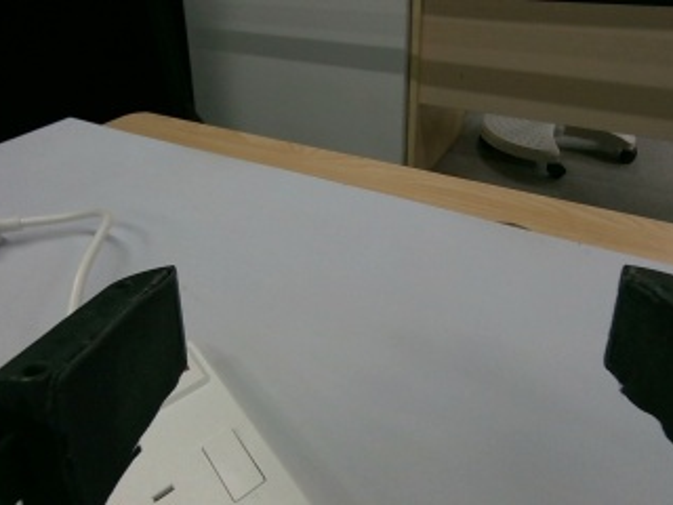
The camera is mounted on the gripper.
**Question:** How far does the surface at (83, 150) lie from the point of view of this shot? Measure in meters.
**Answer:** The camera is 0.507 meters from the surface at (83, 150).

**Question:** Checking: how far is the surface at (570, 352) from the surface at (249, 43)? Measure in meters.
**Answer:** 1.568 meters or so.

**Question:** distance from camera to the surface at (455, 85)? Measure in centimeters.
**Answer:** Roughly 132.1 centimeters from the viewpoint.

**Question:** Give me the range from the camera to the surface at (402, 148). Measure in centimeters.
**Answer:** That's 148.7 centimeters.

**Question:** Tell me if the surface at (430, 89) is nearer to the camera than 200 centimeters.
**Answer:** Yes

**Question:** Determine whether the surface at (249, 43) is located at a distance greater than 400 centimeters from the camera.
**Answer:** No

